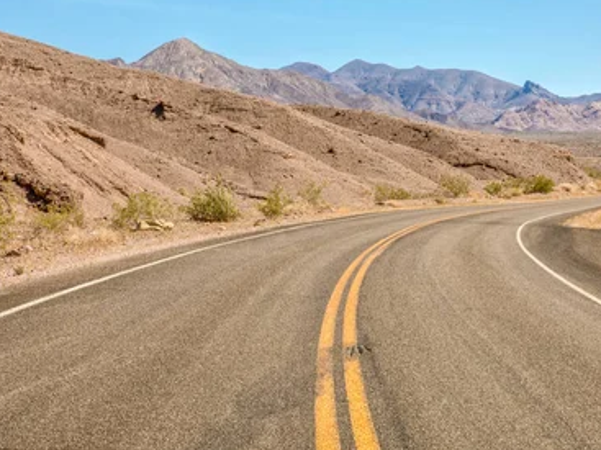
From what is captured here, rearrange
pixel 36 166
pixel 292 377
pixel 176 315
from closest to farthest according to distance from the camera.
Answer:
1. pixel 292 377
2. pixel 176 315
3. pixel 36 166

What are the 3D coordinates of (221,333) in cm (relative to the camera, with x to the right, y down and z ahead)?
(-79, 110, 622)

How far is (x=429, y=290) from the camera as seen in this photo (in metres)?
8.63

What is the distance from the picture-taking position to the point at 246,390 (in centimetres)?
450

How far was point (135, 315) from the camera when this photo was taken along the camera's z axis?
23.4ft

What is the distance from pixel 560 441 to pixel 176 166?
39.3 m

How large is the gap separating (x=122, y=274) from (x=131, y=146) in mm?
32786

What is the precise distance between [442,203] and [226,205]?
18487 millimetres

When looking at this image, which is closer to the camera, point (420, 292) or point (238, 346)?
point (238, 346)

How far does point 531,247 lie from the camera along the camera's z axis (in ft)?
48.5

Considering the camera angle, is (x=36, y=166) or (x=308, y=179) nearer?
(x=36, y=166)

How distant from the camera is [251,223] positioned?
2180 centimetres

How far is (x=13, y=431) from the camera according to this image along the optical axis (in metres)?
3.92

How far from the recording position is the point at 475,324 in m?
6.54

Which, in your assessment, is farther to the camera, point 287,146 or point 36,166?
point 287,146

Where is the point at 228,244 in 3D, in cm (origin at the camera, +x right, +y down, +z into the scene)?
(-169, 48, 1464)

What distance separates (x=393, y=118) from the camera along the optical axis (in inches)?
2964

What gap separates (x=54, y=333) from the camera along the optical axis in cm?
635

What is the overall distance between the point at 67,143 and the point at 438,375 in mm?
30239

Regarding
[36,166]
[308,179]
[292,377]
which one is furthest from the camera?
[308,179]

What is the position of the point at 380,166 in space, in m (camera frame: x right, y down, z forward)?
(7.81, -5.71, 57.76)

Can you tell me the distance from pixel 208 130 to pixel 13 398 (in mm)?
47829

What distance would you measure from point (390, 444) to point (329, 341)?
233cm
